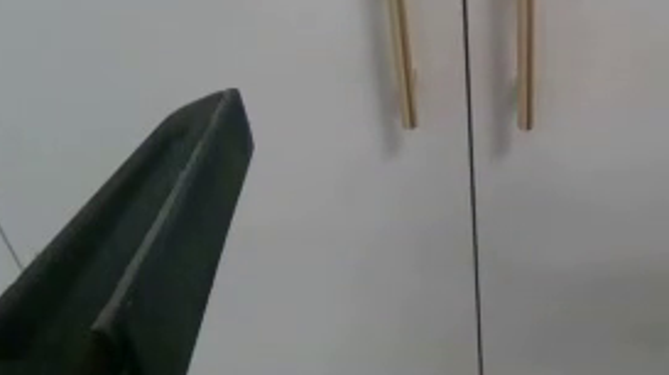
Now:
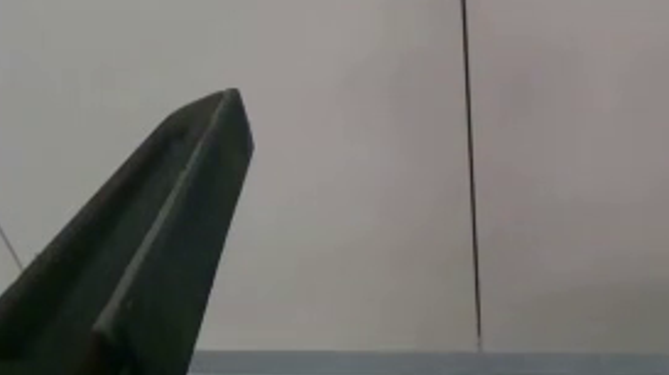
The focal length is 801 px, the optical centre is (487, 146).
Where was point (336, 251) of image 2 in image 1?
[359, 367]
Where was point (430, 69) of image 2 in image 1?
[443, 234]
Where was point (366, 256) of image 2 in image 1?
[385, 371]
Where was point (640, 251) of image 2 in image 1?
[625, 368]
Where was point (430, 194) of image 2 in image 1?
[441, 325]
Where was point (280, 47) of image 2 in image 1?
[315, 217]
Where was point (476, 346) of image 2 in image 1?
out of view
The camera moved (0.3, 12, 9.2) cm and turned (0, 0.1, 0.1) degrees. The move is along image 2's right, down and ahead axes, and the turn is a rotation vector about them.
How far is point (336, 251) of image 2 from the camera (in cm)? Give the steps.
Same point in image 1: (359, 367)
Lens distortion: small
With the camera's turn undone = (359, 367) rotated by (0, -0.1, -0.1) degrees = (358, 367)
Disparity in y = 367 - 251 = 116 px
Pixels from centre = 367 - 146 = 221 px
Depth = (focal length * move down - pixels from centre * move ahead) / disparity = (801 * 12 - 221 * 9.2) / 116 = (9612 - 2033.2) / 116 = 7578.8 / 116 = 65.3 cm
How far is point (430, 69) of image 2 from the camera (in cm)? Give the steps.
Same point in image 1: (443, 234)
Lens distortion: small
With the camera's turn undone = (443, 234) rotated by (0, -0.1, -0.1) degrees = (442, 234)
Disparity in y = 234 - 69 = 165 px
Pixels from centre = 234 - 146 = 88 px
Depth = (focal length * move down - pixels from centre * move ahead) / disparity = (801 * 12 - 88 * 9.2) / 165 = (9612 - 809.6) / 165 = 8802.4 / 165 = 53.3 cm
